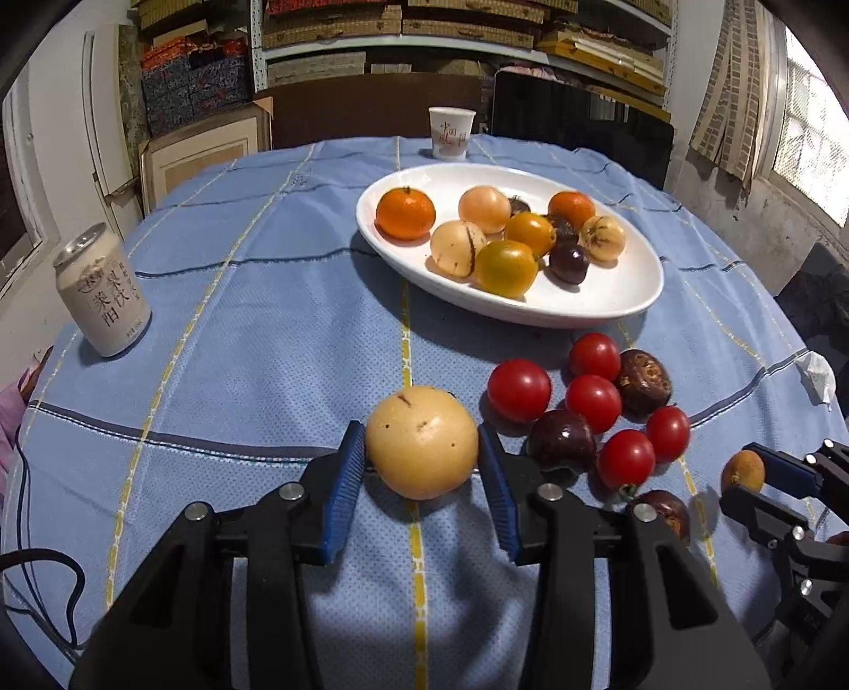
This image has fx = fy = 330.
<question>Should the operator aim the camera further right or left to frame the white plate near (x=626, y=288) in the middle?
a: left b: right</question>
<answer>b: right</answer>
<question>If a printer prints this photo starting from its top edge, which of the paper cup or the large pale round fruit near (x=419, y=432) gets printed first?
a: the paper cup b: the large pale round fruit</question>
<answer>a: the paper cup</answer>
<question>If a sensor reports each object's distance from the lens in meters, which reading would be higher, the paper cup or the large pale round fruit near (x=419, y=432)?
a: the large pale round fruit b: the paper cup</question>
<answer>b: the paper cup</answer>
